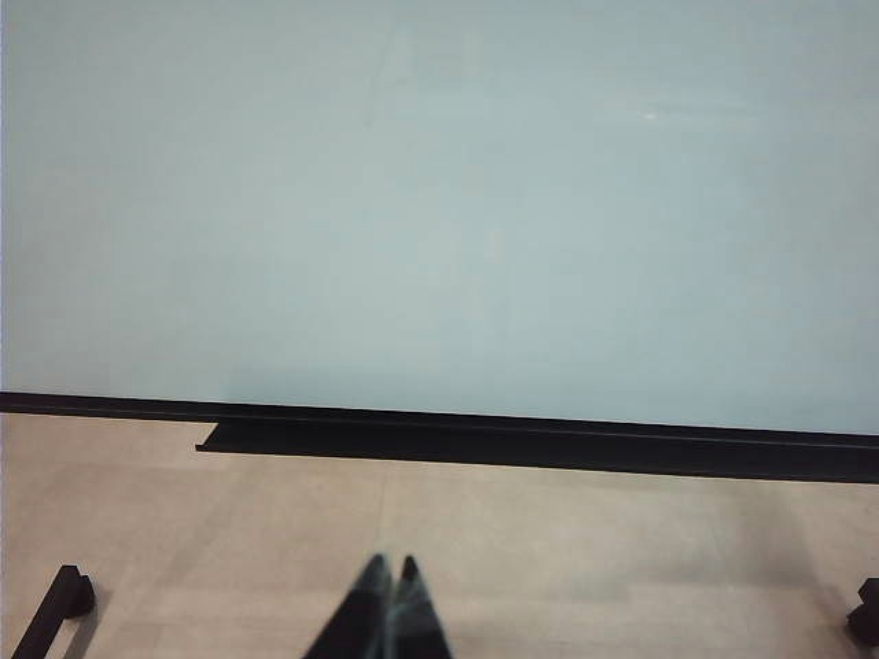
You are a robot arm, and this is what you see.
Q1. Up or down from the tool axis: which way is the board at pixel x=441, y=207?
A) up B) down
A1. B) down

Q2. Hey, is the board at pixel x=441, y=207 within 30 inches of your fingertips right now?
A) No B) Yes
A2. B) Yes

